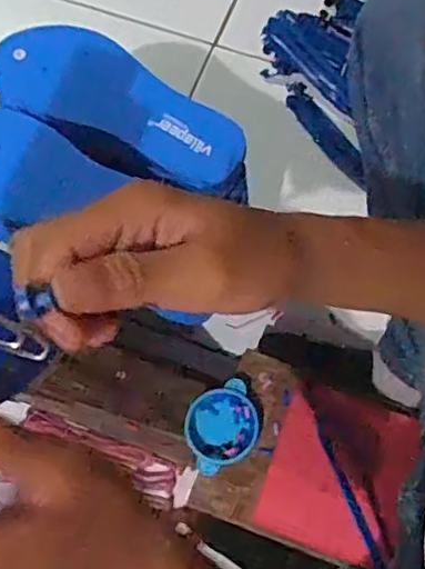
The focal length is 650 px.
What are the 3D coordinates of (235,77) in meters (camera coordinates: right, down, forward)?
(0.031, -0.269, 0.832)

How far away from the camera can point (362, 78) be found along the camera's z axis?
808 mm

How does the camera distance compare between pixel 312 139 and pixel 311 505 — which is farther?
pixel 312 139

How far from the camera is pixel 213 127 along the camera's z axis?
553 millimetres

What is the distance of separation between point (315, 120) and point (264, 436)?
406 mm

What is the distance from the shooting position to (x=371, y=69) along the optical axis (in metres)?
0.807

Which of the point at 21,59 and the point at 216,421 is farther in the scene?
the point at 216,421

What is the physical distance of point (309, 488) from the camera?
625 millimetres

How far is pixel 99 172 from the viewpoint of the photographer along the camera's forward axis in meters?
0.563

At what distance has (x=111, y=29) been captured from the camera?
924mm

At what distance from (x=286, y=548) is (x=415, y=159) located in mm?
480

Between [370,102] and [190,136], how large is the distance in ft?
1.152

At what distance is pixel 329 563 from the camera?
2.035 feet

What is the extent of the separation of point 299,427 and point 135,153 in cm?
30.9

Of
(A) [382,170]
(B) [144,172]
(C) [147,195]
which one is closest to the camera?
(C) [147,195]

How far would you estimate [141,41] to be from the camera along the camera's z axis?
2.928 ft

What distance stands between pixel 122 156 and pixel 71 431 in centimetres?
31.9

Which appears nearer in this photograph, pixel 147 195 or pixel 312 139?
pixel 147 195

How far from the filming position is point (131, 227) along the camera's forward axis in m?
0.266

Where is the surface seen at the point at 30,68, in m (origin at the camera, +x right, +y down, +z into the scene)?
(-0.159, -0.191, 0.581)

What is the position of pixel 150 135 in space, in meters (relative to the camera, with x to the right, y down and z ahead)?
(-0.053, -0.129, 0.561)

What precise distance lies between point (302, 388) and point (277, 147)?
32.1 cm

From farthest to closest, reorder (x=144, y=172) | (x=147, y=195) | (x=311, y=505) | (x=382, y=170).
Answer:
(x=382, y=170), (x=311, y=505), (x=144, y=172), (x=147, y=195)
